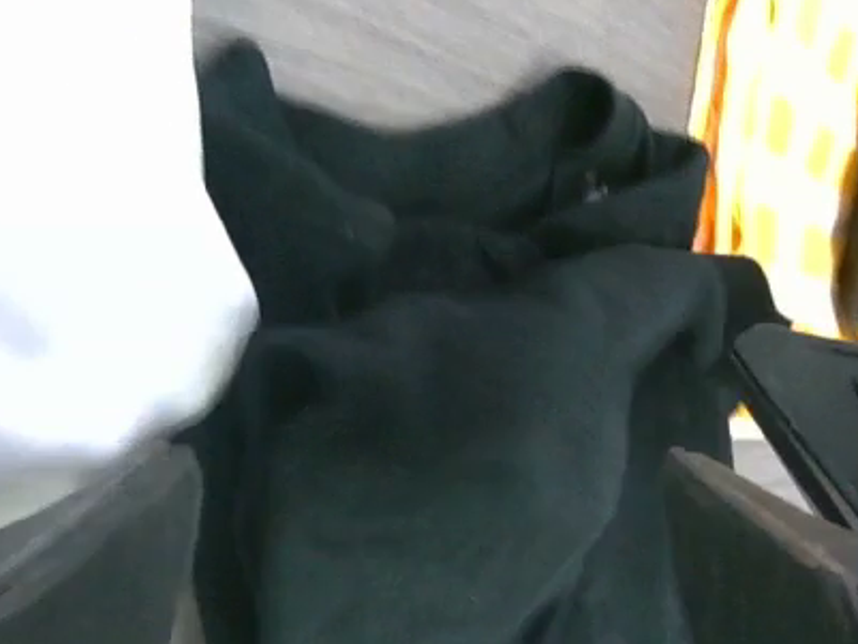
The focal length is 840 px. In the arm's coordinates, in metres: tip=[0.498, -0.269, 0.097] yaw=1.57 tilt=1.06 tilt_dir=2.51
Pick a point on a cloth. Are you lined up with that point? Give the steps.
Cloth: pixel (433, 572)
Where the gripper would land if lowered vertically: (250, 427)
Error right in the image ≈ 0.032 m
Error up in the image ≈ -0.035 m
Image right, in the arm's axes = (cos(yaw), sin(yaw)) = (cos(1.57), sin(1.57)) = (0.001, 1.000)
Image up, in the arm's axes = (-sin(yaw), cos(yaw)) = (-1.000, 0.001)
Move = error right × image right + error up × image up = 0.032 × (0.001, 1.000) + (-0.035) × (-1.000, 0.001) = (0.035, 0.032) m
Target = tip + move = (0.498, -0.269) + (0.035, 0.032) = (0.533, -0.237) m
Length of the move = √(0.035² + 0.032²) = 0.047 m
Lined up (within 0.02 m)? 0.047 ≥ 0.02, so no
